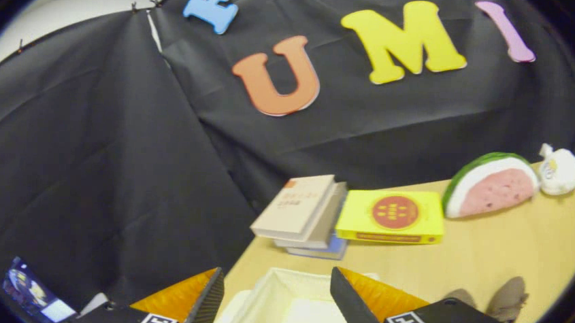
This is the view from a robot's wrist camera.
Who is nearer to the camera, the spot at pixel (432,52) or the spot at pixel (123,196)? The spot at pixel (432,52) is nearer.
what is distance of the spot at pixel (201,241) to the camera It's about 872 mm away.
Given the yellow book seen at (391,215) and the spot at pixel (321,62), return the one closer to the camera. The yellow book seen at (391,215), it seems.
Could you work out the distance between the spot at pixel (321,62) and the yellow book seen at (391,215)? They're about 624 mm apart.
